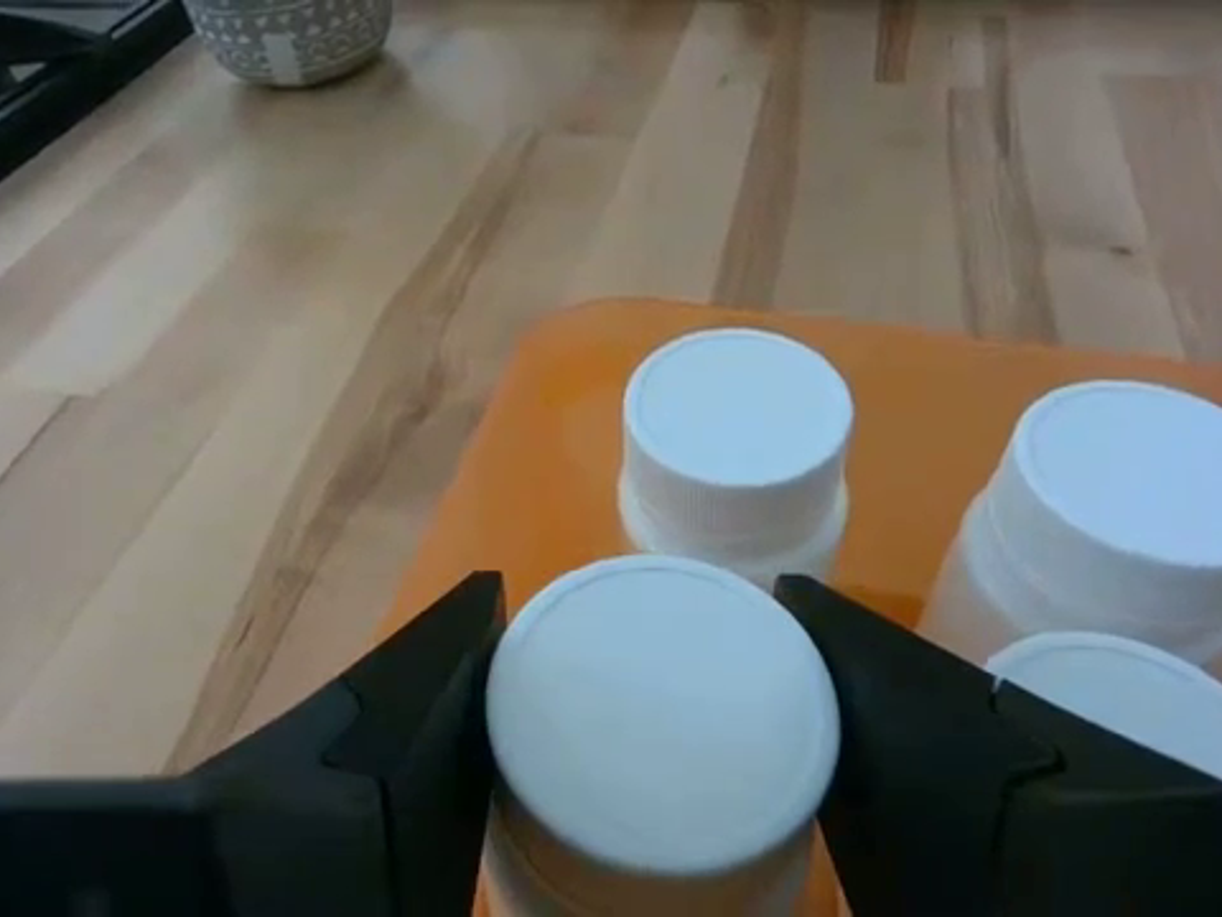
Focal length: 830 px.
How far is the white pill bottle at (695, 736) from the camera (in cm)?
8.3
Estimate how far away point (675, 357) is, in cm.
14.7
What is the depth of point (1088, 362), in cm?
24.2
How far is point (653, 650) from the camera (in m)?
0.091
